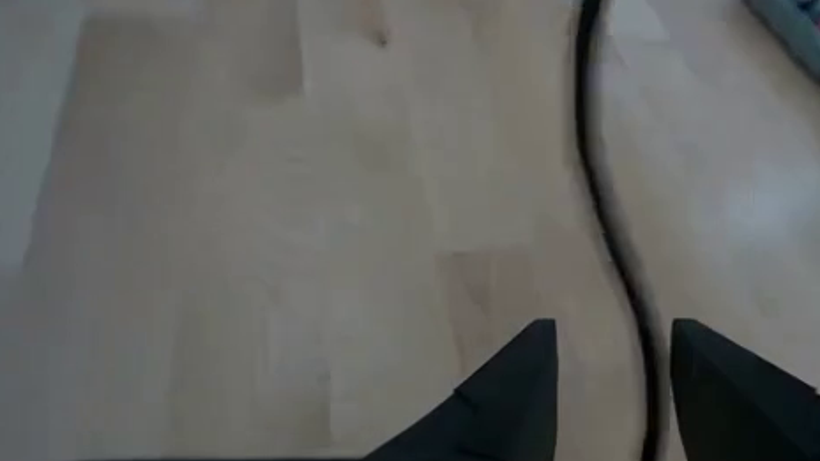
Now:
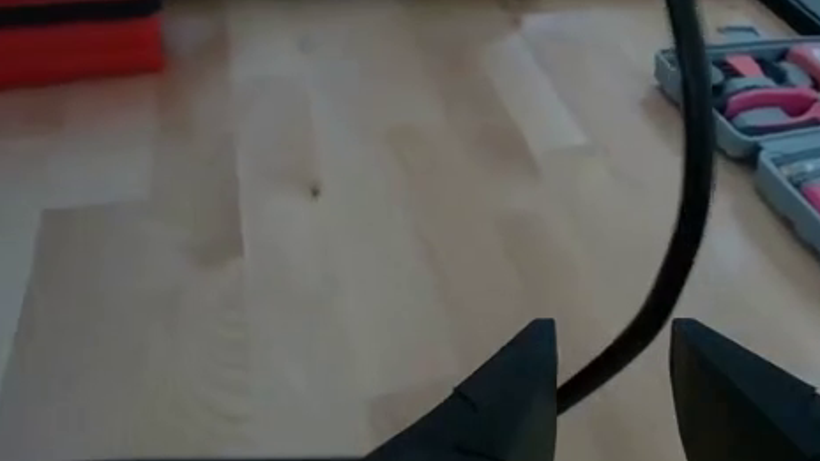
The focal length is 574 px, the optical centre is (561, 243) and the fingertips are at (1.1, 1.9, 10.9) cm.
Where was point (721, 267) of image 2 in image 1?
[801, 183]
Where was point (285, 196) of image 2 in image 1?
[350, 41]
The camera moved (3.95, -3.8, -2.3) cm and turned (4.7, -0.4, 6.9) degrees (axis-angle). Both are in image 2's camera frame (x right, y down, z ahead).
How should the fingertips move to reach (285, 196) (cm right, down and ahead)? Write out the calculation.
In image 1: (350, 41)
Lens distortion: small
Without the rotation = (350, 41) rotated by (-4.7, 0.4, -6.9) degrees = (340, 118)
Shift in y = 118 - 196 = -78 px
Pixels from centre = 118 - 243 = -125 px
Depth = (focal length × move down - pixels from centre × move ahead) / shift = (574 × (-3.8) - (-125) × (-2.3)) / (-78) = (-2181.2 - 287.5) / (-78) = -2468.7 / (-78) = 31.6 cm
Right of the camera ≈ -15.4 cm
Down from the camera ≈ -2.6 cm
Offset = (right, down, depth) - fingertips = (-15.4, -2.6, 31.6) - (1.1, 1.9, 10.9) = (-16.5, -4.5, 20.7) cm
If I closed now, would that point be between the fingertips? no
